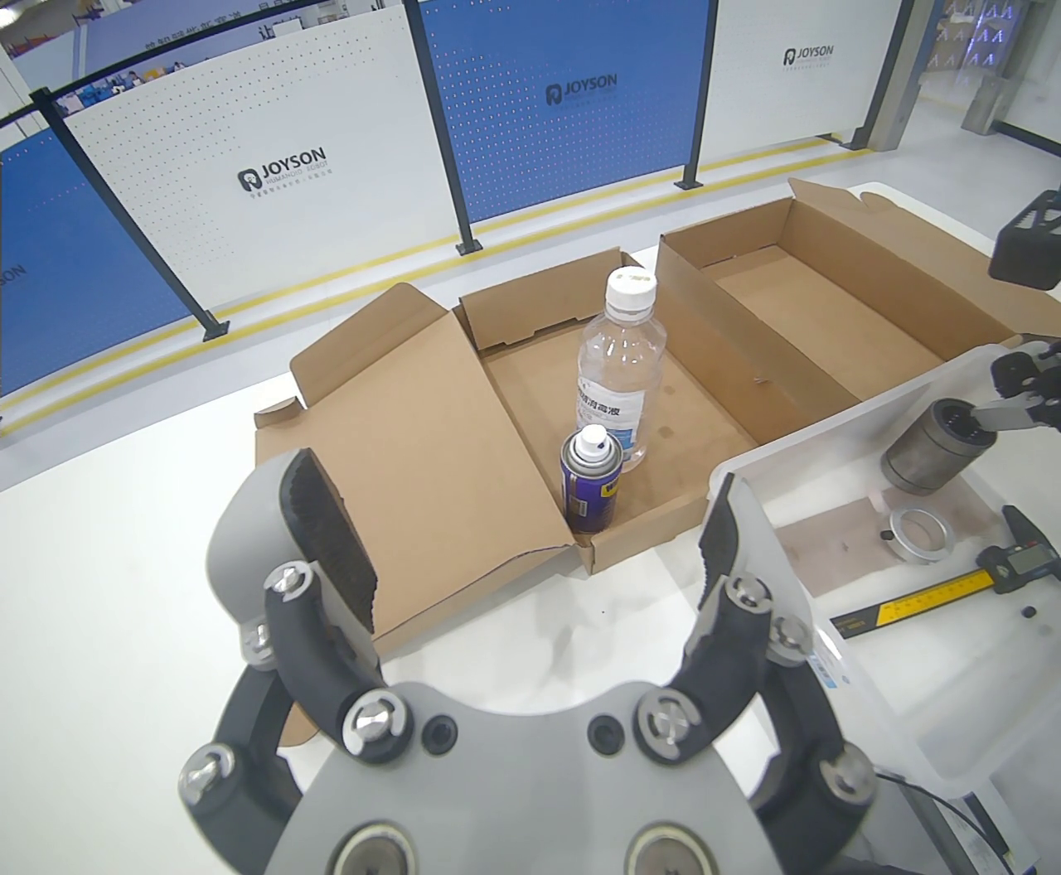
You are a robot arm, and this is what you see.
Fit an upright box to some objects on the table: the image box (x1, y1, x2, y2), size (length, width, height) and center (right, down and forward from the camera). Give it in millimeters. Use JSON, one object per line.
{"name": "cardboard box", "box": [255, 284, 573, 654], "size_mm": [342, 251, 92], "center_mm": [-143, 19, 358]}

